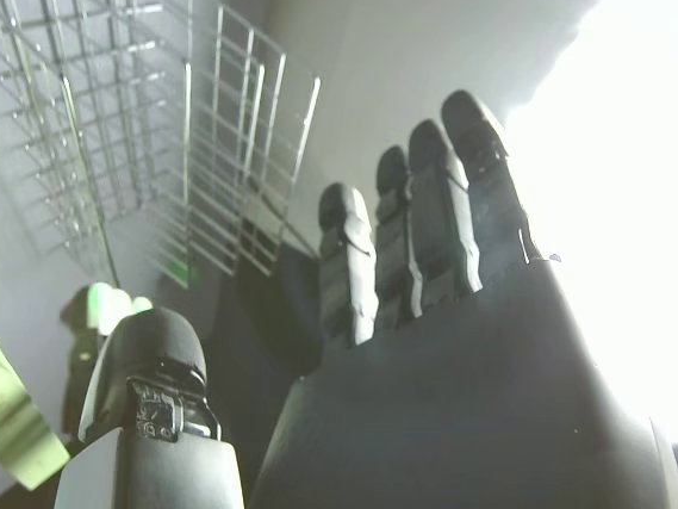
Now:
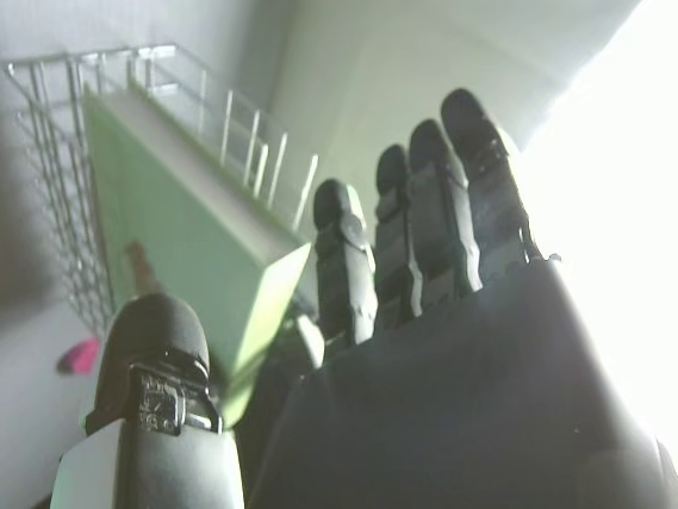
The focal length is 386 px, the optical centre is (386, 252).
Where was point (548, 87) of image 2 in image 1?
[572, 4]
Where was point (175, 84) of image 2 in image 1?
[160, 3]
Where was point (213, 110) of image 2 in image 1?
[203, 30]
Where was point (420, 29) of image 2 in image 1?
out of view
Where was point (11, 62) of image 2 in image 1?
out of view
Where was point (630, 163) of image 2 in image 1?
[656, 91]
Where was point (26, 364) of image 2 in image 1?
[27, 313]
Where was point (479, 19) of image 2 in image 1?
out of view
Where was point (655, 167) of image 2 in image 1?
out of view
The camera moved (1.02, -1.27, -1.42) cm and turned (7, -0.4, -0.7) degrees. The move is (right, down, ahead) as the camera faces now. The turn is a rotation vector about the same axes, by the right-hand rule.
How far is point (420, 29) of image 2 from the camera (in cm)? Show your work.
Match in image 1: out of view, so can't triangulate
Depth by eye ≈ 35.8 cm
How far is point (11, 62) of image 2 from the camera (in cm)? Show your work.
Match in image 1: out of view, so can't triangulate
Depth by eye ≈ 22.5 cm
